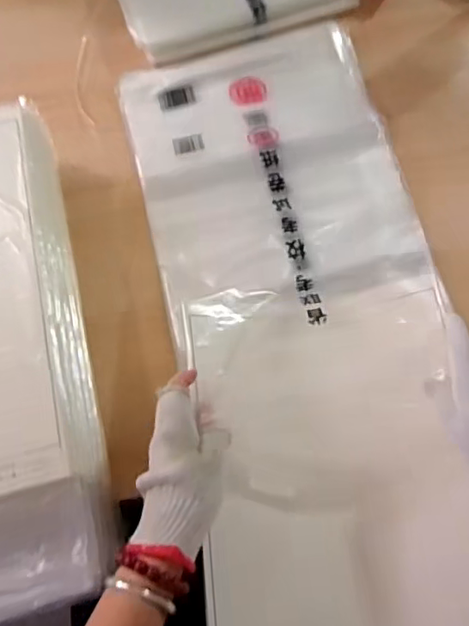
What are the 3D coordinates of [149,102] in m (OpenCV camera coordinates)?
(-0.106, -0.261, 0.708)

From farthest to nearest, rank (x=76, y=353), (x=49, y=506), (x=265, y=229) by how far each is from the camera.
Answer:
1. (x=265, y=229)
2. (x=76, y=353)
3. (x=49, y=506)

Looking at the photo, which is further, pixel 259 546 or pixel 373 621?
pixel 259 546

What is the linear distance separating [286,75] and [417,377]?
15.72 inches

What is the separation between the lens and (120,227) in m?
0.670

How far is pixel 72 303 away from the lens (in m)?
0.571

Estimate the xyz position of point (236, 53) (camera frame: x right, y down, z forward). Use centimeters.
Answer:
(0.3, -33.0, 71.9)

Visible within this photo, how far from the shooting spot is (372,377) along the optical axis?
1.840 ft

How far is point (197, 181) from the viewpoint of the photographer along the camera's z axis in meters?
0.657

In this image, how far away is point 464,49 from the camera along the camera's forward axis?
0.753 metres

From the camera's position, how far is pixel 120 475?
0.553 meters

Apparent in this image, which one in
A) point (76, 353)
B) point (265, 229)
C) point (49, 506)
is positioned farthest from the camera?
point (265, 229)

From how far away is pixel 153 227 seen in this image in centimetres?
63.7

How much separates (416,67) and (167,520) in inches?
25.06

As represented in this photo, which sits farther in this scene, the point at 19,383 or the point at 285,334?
the point at 285,334

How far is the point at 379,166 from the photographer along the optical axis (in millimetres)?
650

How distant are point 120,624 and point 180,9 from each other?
2.234ft

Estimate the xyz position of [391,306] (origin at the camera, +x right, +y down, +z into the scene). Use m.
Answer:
(0.155, -0.007, 0.571)

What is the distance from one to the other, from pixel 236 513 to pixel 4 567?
21.6 centimetres

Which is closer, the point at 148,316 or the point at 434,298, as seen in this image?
the point at 434,298

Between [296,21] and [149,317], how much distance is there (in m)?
0.419

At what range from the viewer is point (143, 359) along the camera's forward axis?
0.610 meters

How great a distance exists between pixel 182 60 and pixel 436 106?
327 mm
